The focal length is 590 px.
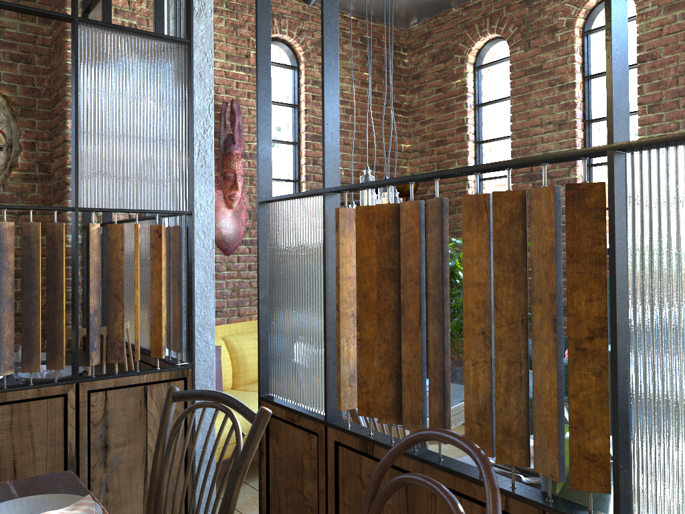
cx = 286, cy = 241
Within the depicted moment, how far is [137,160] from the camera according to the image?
218cm

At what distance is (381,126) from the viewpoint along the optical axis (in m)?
5.26

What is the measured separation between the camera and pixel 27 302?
1961mm

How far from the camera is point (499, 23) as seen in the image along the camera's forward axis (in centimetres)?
460

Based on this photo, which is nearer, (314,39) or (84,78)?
(84,78)

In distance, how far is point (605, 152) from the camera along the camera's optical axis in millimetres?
929

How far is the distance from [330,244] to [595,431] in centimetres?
75

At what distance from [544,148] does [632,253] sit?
12.1 feet

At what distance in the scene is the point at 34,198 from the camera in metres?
3.62

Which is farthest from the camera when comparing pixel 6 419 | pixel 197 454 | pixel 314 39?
pixel 314 39

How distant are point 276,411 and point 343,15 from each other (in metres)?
4.16

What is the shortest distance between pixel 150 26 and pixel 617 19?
365 centimetres

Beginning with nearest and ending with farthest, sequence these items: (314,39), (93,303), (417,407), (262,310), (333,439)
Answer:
(417,407)
(333,439)
(262,310)
(93,303)
(314,39)

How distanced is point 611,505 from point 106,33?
2066 mm

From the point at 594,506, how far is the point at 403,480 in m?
0.34

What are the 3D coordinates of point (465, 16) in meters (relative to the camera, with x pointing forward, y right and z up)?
(4.87, 1.48, 1.86)

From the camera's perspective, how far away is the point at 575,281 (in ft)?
3.16

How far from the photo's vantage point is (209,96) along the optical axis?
2.62m

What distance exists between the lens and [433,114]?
516cm

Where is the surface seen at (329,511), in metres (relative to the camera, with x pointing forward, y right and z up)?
(1.50, 0.11, -0.68)

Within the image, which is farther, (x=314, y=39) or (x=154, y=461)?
(x=314, y=39)

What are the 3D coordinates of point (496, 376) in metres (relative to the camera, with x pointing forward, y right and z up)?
(1.08, 0.39, -0.25)

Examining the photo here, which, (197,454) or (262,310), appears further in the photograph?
(197,454)
